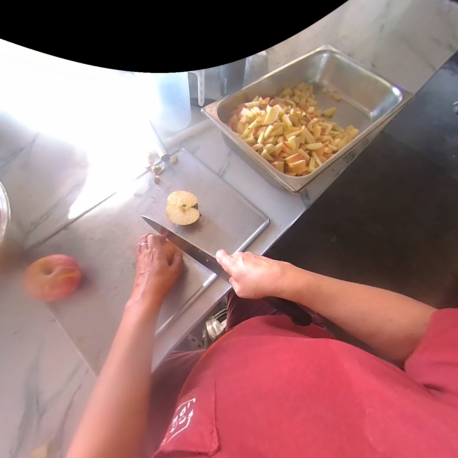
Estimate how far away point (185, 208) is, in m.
0.432
